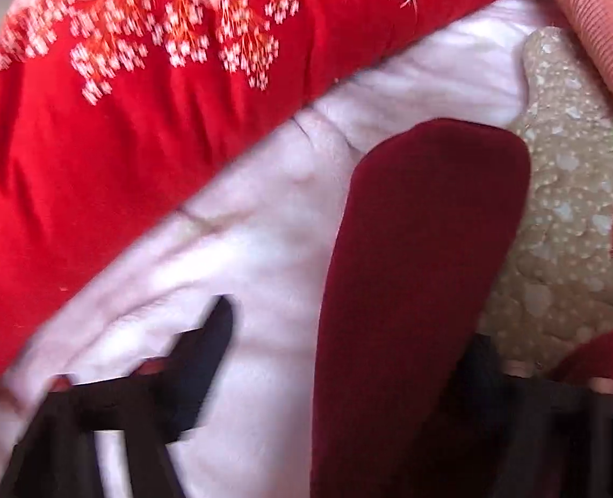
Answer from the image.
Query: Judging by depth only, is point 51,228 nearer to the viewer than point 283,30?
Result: Yes
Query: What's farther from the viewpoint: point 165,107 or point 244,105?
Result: Point 244,105 sits farther back.
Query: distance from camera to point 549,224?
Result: 137mm, roughly.
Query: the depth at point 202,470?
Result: 127mm from the camera.
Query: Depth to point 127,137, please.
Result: 139mm or so.
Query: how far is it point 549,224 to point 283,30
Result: Around 180mm.
